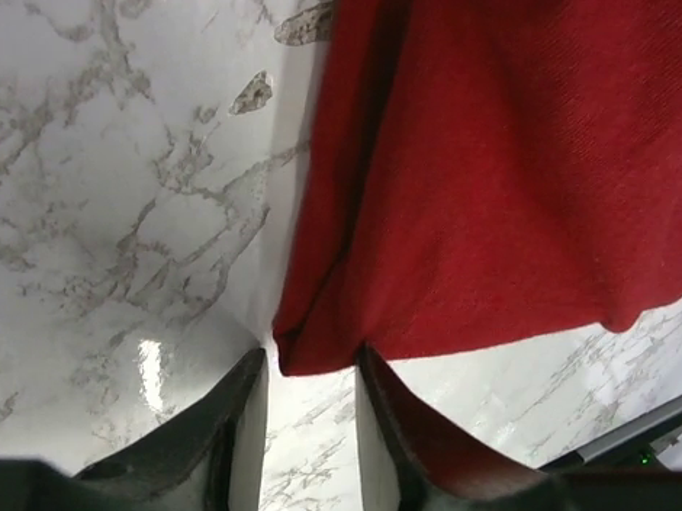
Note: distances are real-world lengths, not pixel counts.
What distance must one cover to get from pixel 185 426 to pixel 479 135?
71 millimetres

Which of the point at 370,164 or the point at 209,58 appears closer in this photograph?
the point at 209,58

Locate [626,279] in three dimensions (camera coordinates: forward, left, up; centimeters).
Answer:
(13.2, -6.5, -0.6)

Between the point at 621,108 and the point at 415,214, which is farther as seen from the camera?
the point at 415,214

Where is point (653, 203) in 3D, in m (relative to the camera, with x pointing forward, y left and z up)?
(0.112, -0.060, 0.010)

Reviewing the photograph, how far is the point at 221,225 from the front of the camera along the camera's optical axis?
11.4 cm

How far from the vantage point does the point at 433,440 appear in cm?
8.5

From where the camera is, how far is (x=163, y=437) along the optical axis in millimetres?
85

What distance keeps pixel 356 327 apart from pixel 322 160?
4.3 centimetres

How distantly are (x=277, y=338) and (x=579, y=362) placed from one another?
0.659 feet

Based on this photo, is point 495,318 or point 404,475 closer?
point 404,475

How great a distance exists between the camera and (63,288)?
0.103 meters

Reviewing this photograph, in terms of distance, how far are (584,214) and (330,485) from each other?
163 millimetres

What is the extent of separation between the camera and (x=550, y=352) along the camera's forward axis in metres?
0.257

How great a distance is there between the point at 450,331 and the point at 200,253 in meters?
0.069

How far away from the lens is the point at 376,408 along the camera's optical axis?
10.0cm

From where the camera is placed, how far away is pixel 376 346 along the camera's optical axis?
5.75 inches

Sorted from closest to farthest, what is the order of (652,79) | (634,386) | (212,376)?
(652,79), (212,376), (634,386)

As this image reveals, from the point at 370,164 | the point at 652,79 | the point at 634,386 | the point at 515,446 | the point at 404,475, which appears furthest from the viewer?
the point at 634,386

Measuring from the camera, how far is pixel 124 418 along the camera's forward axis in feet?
0.443

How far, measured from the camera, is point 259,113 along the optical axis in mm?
102

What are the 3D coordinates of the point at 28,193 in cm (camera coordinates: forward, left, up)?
(8.9, 5.0, 1.0)

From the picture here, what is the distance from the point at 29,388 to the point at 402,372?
0.119 m
